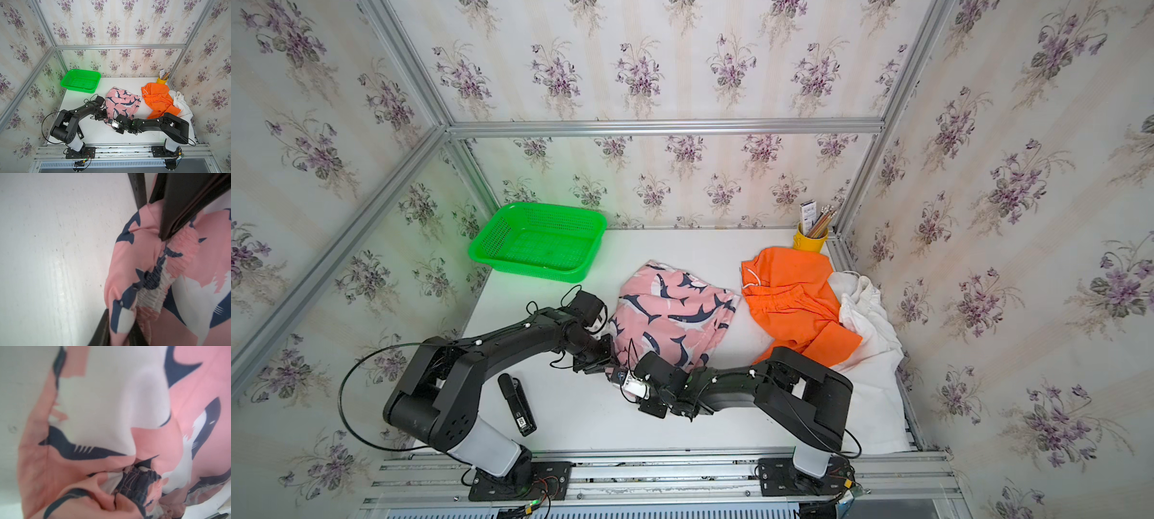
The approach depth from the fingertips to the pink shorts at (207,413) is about 4.1cm.
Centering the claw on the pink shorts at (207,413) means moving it 9.3cm to the right and 6.4cm up.
